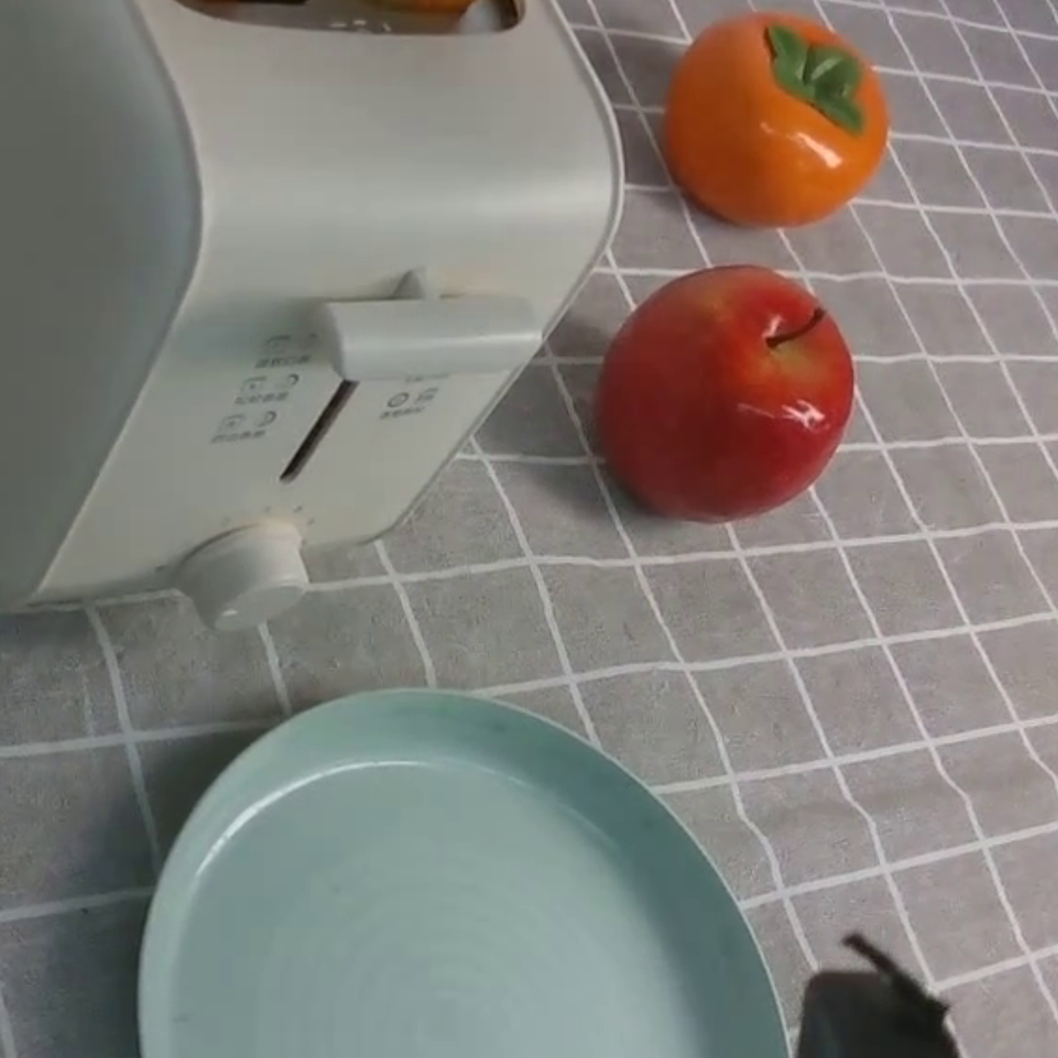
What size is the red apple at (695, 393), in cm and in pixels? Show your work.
Real size: about 8.0 cm
Edges: (597, 393), (852, 393)
Size in the image = 852 - 597 = 255 px
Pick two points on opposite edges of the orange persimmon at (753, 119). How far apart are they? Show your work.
Real size: about 8.3 cm
Edges: (665, 119), (886, 119)
Size in the image = 886 - 665 = 221 px
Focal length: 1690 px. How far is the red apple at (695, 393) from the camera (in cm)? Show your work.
Distance from the camera = focal length * real size / size in the image = 1690 * 8.0 / 255 = 53.0 cm
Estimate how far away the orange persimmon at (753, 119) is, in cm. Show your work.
Distance from the camera = focal length * real size / size in the image = 1690 * 8.3 / 221 = 63.5 cm
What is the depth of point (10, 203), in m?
0.337
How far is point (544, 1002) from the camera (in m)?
0.449
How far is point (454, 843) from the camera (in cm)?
45.8
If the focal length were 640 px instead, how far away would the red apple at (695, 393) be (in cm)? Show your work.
Distance from the camera = focal length * real size / size in the image = 640 * 8.0 / 255 = 20.1 cm
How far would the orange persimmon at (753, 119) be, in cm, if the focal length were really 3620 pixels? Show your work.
Distance from the camera = focal length * real size / size in the image = 3620 * 8.3 / 221 = 136.0 cm
